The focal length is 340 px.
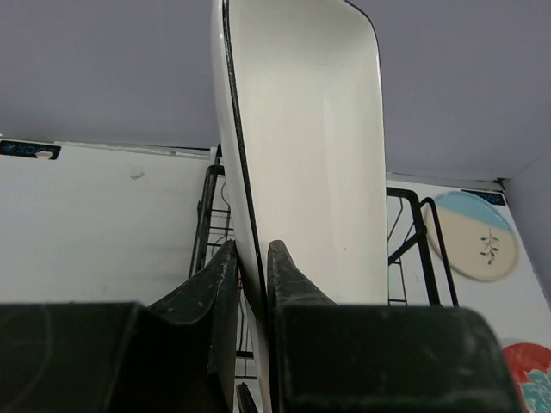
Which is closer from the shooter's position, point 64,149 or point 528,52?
point 528,52

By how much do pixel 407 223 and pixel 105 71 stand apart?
2.098 feet

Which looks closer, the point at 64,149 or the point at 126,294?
the point at 126,294

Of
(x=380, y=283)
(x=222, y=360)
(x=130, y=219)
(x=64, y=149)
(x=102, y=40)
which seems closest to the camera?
(x=222, y=360)

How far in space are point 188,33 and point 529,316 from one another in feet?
2.624

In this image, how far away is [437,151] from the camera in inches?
29.02

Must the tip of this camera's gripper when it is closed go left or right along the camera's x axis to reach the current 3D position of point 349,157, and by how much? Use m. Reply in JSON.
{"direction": "right", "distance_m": 0.062}

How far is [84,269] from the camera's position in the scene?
1.823 ft

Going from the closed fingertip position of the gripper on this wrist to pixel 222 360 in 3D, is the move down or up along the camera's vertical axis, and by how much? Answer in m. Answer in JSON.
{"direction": "down", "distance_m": 0.022}

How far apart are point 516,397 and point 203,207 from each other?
0.573m

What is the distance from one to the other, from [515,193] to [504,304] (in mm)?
311

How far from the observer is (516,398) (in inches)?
1.12

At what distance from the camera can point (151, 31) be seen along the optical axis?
0.501m

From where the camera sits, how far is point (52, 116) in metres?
0.635

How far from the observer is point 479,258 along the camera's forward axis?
68.9cm

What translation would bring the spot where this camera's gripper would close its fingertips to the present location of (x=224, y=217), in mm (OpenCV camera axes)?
(-78, -3, 482)

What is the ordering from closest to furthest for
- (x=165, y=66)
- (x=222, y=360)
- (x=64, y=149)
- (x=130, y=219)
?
(x=222, y=360)
(x=165, y=66)
(x=130, y=219)
(x=64, y=149)

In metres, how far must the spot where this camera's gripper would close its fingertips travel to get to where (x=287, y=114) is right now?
0.084

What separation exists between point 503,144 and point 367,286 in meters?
0.671

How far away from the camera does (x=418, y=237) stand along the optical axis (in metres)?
0.410

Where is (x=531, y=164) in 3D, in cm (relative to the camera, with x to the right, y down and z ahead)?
(61.2, -10.5, 77.9)

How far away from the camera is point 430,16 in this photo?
1.582ft

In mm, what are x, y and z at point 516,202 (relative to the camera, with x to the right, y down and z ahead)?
(600, -17, 812)

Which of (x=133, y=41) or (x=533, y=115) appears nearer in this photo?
(x=133, y=41)

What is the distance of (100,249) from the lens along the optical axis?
57.6cm

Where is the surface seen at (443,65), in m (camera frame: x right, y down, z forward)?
(0.289, -0.238, 0.553)

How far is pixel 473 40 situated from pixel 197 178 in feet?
1.722
